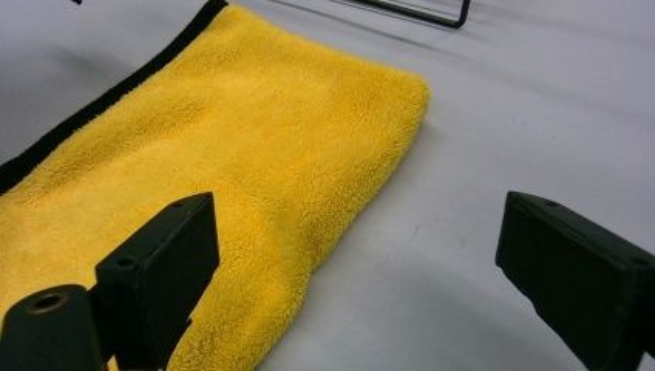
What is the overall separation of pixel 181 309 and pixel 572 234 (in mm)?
84

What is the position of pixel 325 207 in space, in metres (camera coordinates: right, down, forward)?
(-0.001, 0.009, 0.140)

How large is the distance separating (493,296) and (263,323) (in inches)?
3.34

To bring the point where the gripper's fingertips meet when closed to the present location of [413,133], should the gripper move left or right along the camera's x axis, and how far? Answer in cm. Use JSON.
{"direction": "right", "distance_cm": 3.1}

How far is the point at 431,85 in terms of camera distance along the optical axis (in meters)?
0.19

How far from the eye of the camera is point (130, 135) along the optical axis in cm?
17.1

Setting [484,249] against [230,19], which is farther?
[230,19]

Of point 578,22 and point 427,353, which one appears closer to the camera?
point 427,353

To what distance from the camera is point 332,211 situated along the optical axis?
0.14 m

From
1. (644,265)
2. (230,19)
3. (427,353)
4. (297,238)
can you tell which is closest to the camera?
(644,265)

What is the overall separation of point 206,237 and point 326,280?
0.06 meters

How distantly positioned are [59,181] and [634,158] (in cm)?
26.6

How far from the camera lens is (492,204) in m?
0.14

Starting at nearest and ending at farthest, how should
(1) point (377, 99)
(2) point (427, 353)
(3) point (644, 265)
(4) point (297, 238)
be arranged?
1. (3) point (644, 265)
2. (2) point (427, 353)
3. (4) point (297, 238)
4. (1) point (377, 99)

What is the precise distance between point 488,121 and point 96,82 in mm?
258

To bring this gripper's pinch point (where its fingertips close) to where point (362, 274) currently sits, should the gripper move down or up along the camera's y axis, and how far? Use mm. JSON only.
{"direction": "down", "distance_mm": 29}

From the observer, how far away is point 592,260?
65 millimetres

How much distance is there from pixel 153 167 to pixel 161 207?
0.03 metres

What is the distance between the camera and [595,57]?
185 millimetres

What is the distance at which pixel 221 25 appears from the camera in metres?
0.20

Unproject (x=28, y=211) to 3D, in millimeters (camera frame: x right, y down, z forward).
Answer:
(-139, 12, 156)

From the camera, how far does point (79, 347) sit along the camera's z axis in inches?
1.84

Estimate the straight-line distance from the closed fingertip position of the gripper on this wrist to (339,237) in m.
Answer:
0.03

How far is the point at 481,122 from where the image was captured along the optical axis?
0.558 ft

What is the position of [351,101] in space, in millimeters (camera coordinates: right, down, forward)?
(12, -42, 167)

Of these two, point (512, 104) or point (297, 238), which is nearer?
point (297, 238)

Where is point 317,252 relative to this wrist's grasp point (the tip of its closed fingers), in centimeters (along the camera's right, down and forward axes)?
(-1.3, 2.1, 2.5)
